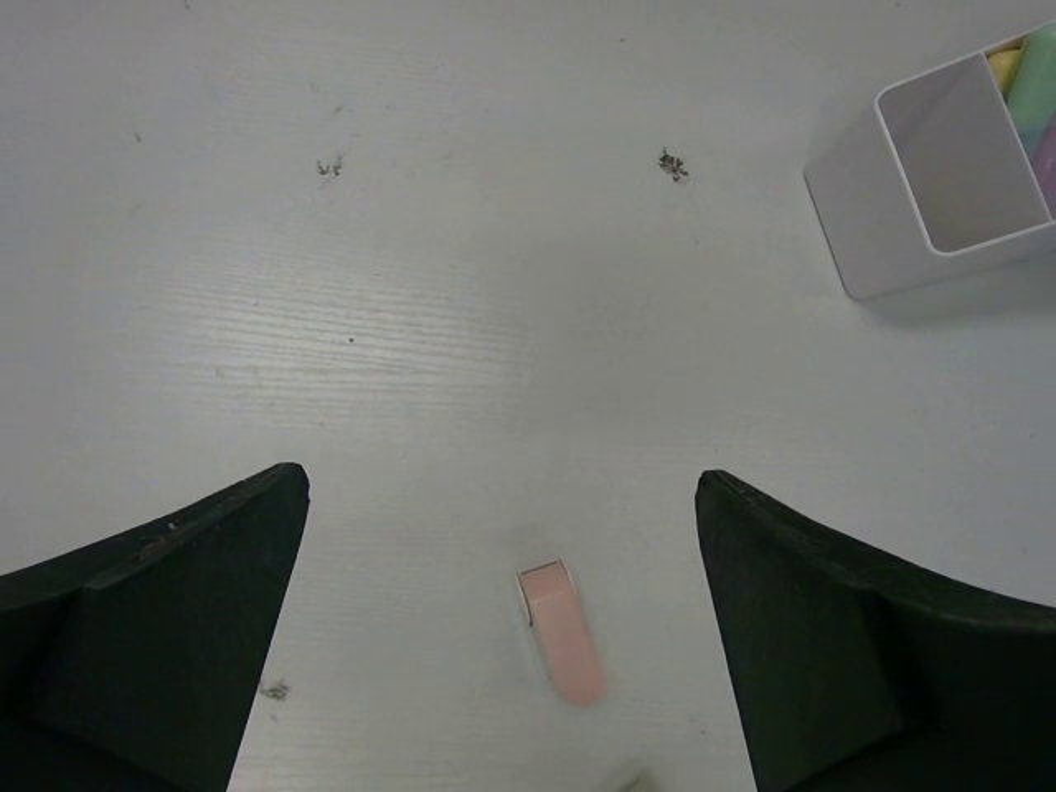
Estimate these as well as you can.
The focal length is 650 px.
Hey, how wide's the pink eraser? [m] 0.022 m
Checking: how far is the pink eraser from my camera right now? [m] 0.299 m
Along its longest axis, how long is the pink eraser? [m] 0.064 m
